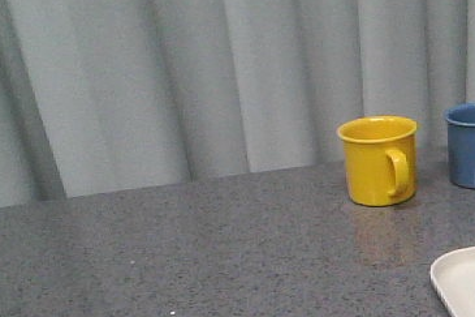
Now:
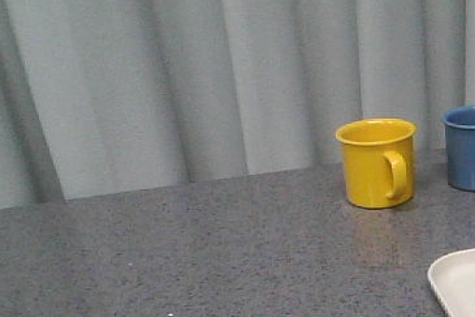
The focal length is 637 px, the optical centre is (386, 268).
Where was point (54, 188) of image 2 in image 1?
[55, 186]
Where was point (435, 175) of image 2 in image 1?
[437, 172]
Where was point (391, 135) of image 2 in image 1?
[392, 132]
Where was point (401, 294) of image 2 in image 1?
[403, 292]
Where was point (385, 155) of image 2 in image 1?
[387, 153]
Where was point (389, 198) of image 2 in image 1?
[391, 196]
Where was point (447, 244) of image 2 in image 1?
[449, 242]
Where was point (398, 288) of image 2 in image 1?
[401, 286]
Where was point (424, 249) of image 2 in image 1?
[426, 247]
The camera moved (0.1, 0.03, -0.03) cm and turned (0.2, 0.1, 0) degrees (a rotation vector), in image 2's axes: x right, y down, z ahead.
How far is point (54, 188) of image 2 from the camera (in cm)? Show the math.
In image 1: (55, 186)
Lens distortion: small
Without the rotation = (55, 186) rotated by (-0.2, -0.1, 0) degrees = (54, 188)
Disparity in x = 54 - 54 = 0 px, too small to triangulate
Estimated depth ≈ 70.5 cm
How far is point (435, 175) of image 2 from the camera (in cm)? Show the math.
In image 1: (437, 172)
Lens distortion: small
Without the rotation = (437, 172) rotated by (-0.2, -0.1, 0) degrees = (436, 174)
Disparity in x = 436 - 435 = 1 px, too small to triangulate
Estimated depth ≈ 67.8 cm
